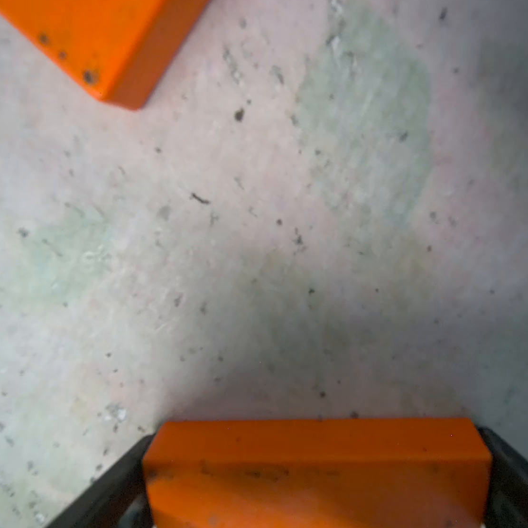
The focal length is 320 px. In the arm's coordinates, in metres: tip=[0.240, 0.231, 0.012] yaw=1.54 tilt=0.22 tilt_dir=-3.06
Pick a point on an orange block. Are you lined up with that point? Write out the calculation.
Orange block: at (340, 477)
Going straight down, the gripper lands at: (310, 444)
Gap right in the picture ≈ 0.007 m
Gap up in the picture ≈ 0.007 m, after correcting for the viewing angle (in raw pixels, the point is below the landing spot)
Picture right, in the arm's axes = (cos(yaw), sin(yaw)) = (cos(1.54), sin(1.54)) = (0.031, 1.000)
Picture up, in the arm's axes = (-sin(yaw), cos(yaw)) = (-1.000, 0.031)
Move = gap right * picture right + gap up * picture up = 0.007 * (0.031, 1.000) + 0.007 * (-1.000, 0.031) = (-0.007, 0.007) m
New position = tip + move = (0.240, 0.231) + (-0.007, 0.007) = (0.233, 0.238) m
Length of the move = sqrt((-0.007)^2 + 0.007^2) = 0.010 m
Lined up (within 0.02 m)? 0.010 < 0.02, so yes
